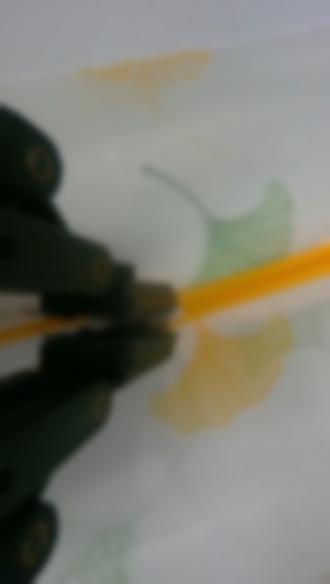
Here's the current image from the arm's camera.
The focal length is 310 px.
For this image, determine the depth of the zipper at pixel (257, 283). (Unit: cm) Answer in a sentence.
That's 12.5 cm.
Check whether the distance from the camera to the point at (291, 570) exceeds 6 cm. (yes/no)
Yes
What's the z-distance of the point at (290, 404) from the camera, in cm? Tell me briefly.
About 12.9 cm from the camera.
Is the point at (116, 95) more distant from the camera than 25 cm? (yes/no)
No
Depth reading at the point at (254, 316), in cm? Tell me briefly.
About 12.6 cm.
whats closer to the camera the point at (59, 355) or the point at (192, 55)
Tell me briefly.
Should be the point at (59, 355).
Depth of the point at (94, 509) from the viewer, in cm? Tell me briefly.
11.5 cm.
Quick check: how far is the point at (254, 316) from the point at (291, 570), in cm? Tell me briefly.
10.7 cm or so.
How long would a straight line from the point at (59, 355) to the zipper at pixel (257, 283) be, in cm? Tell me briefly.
Roughly 8.1 cm in a straight line.
